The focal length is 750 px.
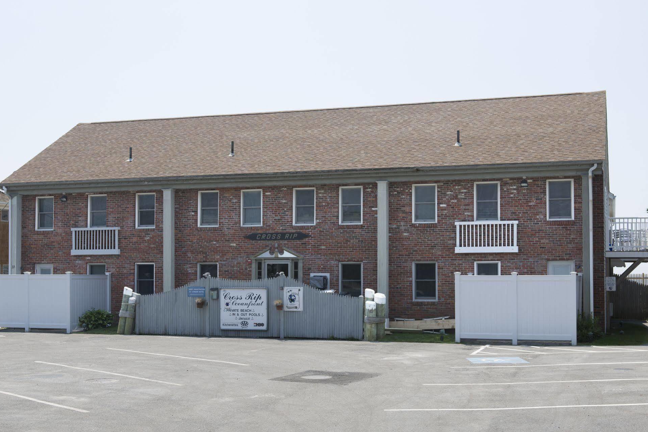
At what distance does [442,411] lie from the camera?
10808 millimetres

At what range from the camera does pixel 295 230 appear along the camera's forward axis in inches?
1034

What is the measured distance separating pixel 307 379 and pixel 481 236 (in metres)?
11.8

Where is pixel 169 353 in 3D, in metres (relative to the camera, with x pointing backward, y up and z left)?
(-18.50, -3.38, 3.80)

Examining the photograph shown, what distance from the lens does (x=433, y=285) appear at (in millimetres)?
25115

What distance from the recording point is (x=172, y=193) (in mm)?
27066

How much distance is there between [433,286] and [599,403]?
14.1 meters

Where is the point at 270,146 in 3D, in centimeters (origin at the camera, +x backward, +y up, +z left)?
(-2821, 260, 199)

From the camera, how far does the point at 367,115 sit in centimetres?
3002

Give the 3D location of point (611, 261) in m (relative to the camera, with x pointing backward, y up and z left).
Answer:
(-26.13, -1.57, -9.95)

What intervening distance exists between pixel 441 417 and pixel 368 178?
15502 millimetres

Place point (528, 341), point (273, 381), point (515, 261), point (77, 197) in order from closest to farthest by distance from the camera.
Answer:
point (273, 381) < point (528, 341) < point (515, 261) < point (77, 197)

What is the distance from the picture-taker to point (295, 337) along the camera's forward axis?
22547mm

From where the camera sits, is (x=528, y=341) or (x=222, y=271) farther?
(x=222, y=271)

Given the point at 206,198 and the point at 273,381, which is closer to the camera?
the point at 273,381

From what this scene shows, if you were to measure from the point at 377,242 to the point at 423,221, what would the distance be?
1710 mm

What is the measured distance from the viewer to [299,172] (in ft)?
83.8

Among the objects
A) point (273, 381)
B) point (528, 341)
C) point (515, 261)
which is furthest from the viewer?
point (515, 261)

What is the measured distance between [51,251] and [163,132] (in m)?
6.75

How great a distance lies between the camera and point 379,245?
25.0 meters

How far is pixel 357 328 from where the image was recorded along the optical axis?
2191 centimetres

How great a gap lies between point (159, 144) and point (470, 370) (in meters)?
18.7
